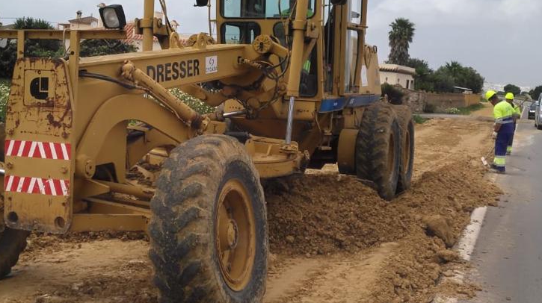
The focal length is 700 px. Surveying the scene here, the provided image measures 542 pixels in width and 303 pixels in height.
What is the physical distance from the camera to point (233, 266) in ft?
15.7

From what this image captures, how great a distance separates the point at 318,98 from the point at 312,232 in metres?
1.65

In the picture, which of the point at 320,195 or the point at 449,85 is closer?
the point at 320,195

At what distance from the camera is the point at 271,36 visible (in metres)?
7.22

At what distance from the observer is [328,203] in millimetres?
7560

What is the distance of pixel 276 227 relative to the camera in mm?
7014

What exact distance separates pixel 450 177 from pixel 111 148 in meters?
7.70

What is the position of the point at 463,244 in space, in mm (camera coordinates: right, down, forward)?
(2075, 1003, 7617)

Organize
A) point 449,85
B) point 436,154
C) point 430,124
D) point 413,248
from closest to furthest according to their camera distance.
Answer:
point 413,248, point 436,154, point 430,124, point 449,85

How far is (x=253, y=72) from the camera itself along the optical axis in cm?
700

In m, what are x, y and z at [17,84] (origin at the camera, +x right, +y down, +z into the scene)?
(-1.60, -0.42, 4.38)

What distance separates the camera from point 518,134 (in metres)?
26.7

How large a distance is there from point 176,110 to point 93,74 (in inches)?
34.1

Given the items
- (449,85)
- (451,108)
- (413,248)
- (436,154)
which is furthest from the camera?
(449,85)

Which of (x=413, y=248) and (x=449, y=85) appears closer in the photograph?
(x=413, y=248)

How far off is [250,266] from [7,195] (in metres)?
1.65

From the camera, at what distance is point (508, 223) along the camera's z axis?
896cm

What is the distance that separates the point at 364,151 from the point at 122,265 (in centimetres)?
363

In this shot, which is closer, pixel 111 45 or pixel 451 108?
pixel 111 45

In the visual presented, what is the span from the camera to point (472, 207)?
9.77 metres

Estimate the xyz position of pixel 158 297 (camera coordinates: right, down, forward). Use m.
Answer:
(-0.64, 0.83, 4.03)

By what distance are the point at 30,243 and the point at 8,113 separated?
2458 millimetres

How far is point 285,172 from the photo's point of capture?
6.70 m
